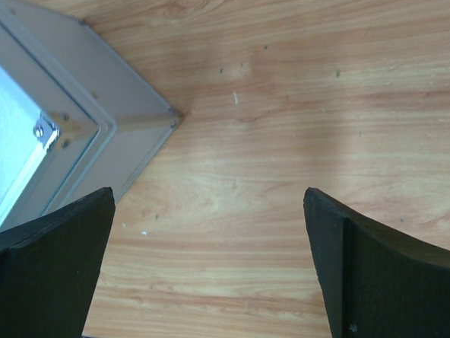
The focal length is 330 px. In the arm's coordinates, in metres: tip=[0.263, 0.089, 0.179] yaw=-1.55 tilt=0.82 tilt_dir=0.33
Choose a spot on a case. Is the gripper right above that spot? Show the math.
Case: at (16, 117)
Spot straight below the gripper: (270, 158)
Gap right in the image ≈ -0.114 m
Gap up in the image ≈ 0.036 m
Image right, in the arm's axes = (cos(yaw), sin(yaw)) = (cos(-1.55), sin(-1.55)) = (0.021, -1.000)
Image up, in the arm's axes = (-sin(yaw), cos(yaw)) = (1.000, 0.021)
Move = gap right × image right + gap up × image up = -0.114 × (0.021, -1.000) + 0.036 × (1.000, 0.021) = (0.034, 0.115) m
Target = tip + move = (0.263, 0.089) + (0.034, 0.115) = (0.297, 0.204) m
Distance to move = √(0.034² + 0.115²) = 0.120 m
Lined up (within 0.02 m)? 0.120 ≥ 0.02, so no
